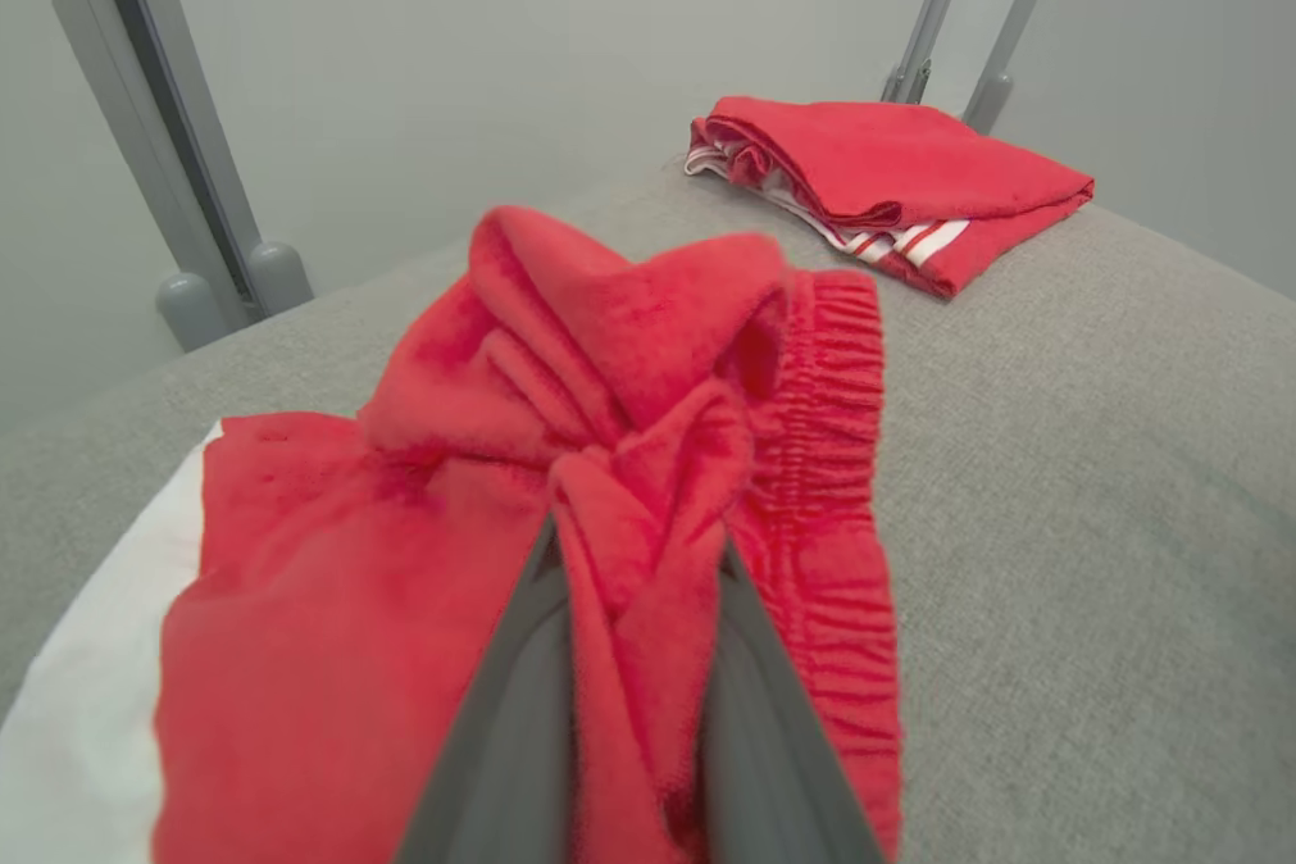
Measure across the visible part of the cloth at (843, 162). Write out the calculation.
Actual size: about 18.2 cm
Edge pixels: (715, 106), (1022, 240)
Size in pixels = sqrt((1022 - 715)^2 + (240 - 106)^2) = 335 px
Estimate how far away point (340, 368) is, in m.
0.227
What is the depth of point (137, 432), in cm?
20.1
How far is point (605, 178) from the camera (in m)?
0.700
